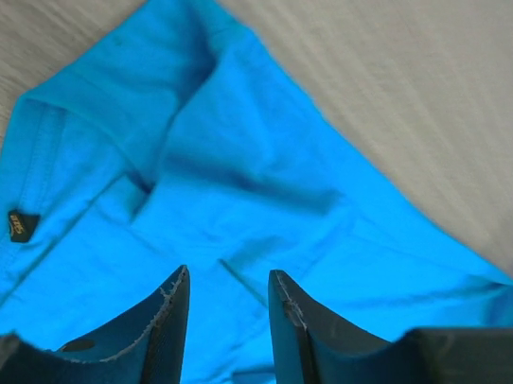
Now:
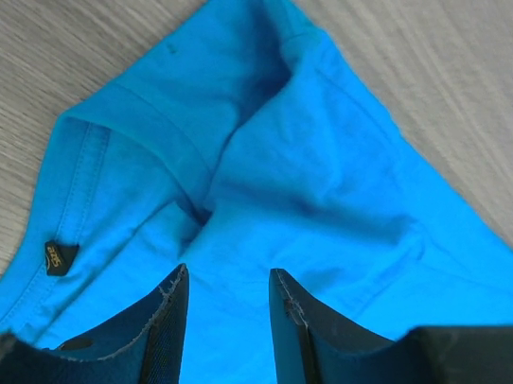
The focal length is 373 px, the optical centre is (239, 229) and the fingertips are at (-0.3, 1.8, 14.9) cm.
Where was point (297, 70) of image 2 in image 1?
[222, 60]
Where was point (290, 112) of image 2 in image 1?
[221, 96]
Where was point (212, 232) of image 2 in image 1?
[159, 202]
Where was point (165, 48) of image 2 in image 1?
[111, 41]
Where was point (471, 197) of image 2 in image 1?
[393, 176]
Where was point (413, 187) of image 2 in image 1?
[339, 166]
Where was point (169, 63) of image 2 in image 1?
[115, 54]
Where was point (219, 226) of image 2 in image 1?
[165, 196]
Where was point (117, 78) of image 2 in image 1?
[70, 65]
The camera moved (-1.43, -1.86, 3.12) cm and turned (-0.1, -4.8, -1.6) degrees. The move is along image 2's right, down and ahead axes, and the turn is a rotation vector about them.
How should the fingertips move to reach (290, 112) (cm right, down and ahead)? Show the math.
In image 1: (221, 96)
Lens distortion: small
With the camera's turn undone = (221, 96) rotated by (0.1, 4.8, 1.6) degrees = (256, 95)
Shift in x = 256 - 290 = -34 px
Pixels from centre = 256 - 239 = 17 px
Depth = (focal length * move right - pixels from centre * move ahead) / shift = (373 * (-1.43) - 17 * 3.12) / (-34) = (-533.39 - 53.04) / (-34) = -586.43 / (-34) = 17.2 cm
Right of the camera = (x - centre x) * depth / focal length = (290 - 239) * 17.2 / 373 = 2.4 cm
Down from the camera = (y - centre y) * depth / focal length = (112 - 229) * 17.2 / 373 = -5.4 cm
From the fingertips = (right, down, depth) - fingertips = (2.4, -5.4, 17.2) - (-0.3, 1.8, 14.9) = (2.7, -7.2, 2.3) cm
Between the fingers? no
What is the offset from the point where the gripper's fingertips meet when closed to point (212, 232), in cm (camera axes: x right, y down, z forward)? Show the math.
In image 1: (159, 202)
Lens distortion: small
With the camera's turn undone = (159, 202) rotated by (0.1, 4.8, 1.6) degrees = (192, 200)
Shift in y = 200 - 232 = -32 px
Pixels from centre = 200 - 229 = -29 px
Depth = (focal length * move down - pixels from centre * move ahead) / shift = (373 * (-1.86) - (-29) * 3.12) / (-32) = (-693.78 - (-90.48)) / (-32) = -603.3 / (-32) = 18.9 cm
Right of the camera = (x - centre x) * depth / focal length = (212 - 239) * 18.9 / 373 = -1.4 cm
Down from the camera = (y - centre y) * depth / focal length = (232 - 229) * 18.9 / 373 = 0.2 cm
From the fingertips = (right, down, depth) - fingertips = (-1.4, 0.2, 18.9) - (-0.3, 1.8, 14.9) = (-1.1, -1.6, 4.0) cm
Between the fingers? no
